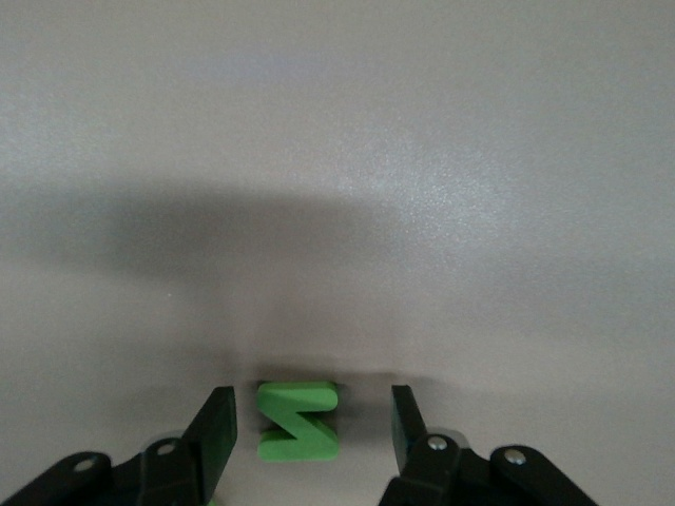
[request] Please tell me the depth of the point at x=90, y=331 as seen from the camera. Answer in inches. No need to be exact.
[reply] The camera is 6 in from the point at x=90, y=331.
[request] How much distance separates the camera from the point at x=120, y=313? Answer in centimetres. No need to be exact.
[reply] Roughly 16 cm from the viewpoint.
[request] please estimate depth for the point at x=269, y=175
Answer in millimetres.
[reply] 153 mm or so.
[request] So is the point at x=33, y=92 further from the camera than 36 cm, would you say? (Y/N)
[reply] N
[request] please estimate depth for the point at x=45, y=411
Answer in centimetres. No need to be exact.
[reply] 16 cm from the camera.
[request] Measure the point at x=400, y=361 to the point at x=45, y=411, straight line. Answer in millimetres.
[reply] Close to 143 mm.
